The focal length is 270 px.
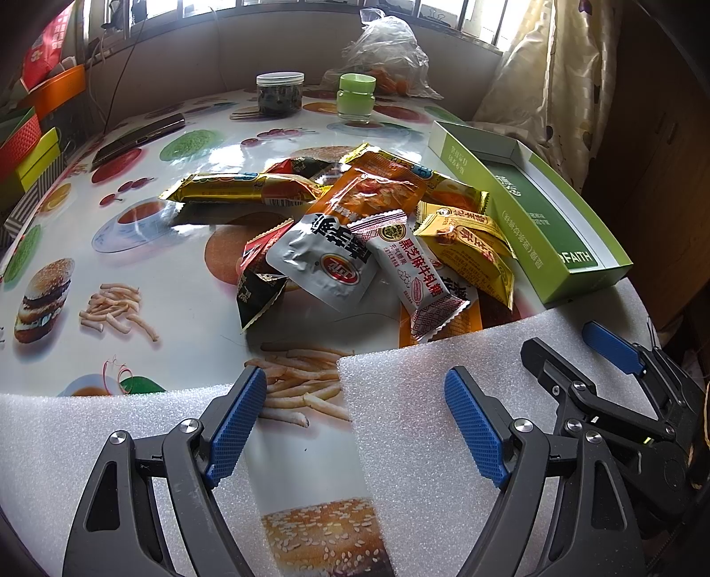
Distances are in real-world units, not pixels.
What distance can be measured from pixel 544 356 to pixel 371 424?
0.097 metres

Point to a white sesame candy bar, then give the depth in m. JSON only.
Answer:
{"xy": [413, 271], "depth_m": 0.132}

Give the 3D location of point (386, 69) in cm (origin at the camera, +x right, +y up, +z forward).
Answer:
(6.5, 45.0, 39.5)

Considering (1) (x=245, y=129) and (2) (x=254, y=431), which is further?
(1) (x=245, y=129)

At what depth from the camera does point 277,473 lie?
9.5 cm

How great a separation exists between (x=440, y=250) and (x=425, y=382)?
3.12 inches

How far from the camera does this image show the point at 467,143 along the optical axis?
0.298 meters

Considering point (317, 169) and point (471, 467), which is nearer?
point (471, 467)

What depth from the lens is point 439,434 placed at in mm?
100

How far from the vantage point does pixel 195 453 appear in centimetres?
6.1

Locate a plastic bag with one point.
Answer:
(386,58)

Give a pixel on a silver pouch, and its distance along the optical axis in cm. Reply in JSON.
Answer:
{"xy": [324, 262], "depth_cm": 13.9}

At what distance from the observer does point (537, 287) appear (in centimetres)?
17.1

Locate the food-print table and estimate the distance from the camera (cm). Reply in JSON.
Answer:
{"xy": [133, 275], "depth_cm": 13.9}

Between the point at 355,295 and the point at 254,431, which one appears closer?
the point at 254,431

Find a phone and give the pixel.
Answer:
[138, 138]

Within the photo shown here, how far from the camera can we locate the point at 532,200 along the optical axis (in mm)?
254

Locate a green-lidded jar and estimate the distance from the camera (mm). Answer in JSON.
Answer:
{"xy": [355, 96], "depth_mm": 294}

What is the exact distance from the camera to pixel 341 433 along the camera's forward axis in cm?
11.0

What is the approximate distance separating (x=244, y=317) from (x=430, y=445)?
10.6 centimetres

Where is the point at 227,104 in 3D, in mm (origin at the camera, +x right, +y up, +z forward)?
(-218, 336, 350)

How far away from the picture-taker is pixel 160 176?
207 millimetres

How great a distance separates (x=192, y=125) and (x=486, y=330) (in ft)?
1.436
